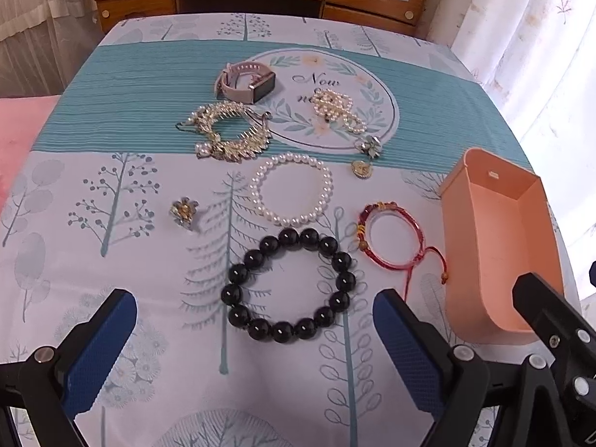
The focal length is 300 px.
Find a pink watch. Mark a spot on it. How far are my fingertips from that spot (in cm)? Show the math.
Where the fingertips would meet: pixel (255, 279), depth ~ 13.1 cm
Pink watch: pixel (262, 83), depth ~ 30.4 cm
Forward = object depth - fingertip depth = 30.4 - 13.1 = 17.3 cm
Right of the fingertips ~ 0.7 cm
Down from the fingertips ~ -16.2 cm
Total distance = sqrt(forward**2 + right**2 + down**2) = sqrt(17.3**2 + 0.7**2 + (-16.2)**2) = 23.7 cm
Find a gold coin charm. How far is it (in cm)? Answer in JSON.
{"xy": [362, 169], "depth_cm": 26.7}
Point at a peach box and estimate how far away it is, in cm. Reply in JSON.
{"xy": [500, 235], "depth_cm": 23.3}
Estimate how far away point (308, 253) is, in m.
0.224
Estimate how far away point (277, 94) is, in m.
0.327
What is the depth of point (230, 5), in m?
0.859
